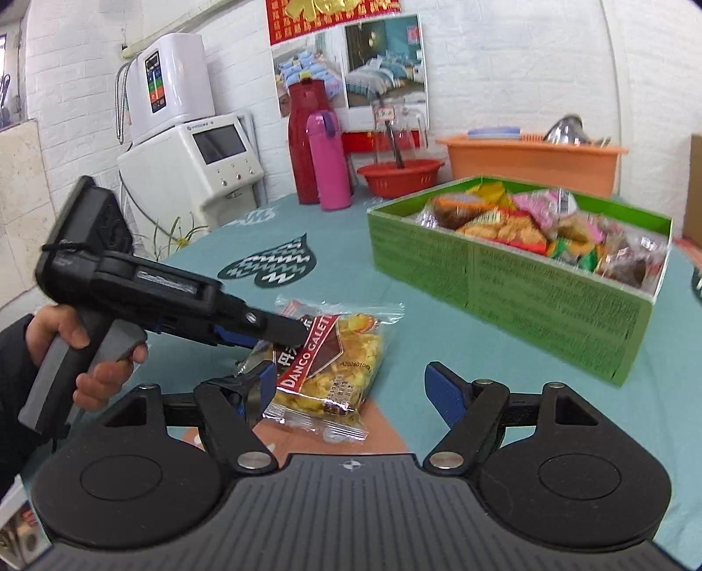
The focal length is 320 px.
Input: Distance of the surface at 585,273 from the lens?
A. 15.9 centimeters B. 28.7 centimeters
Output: A
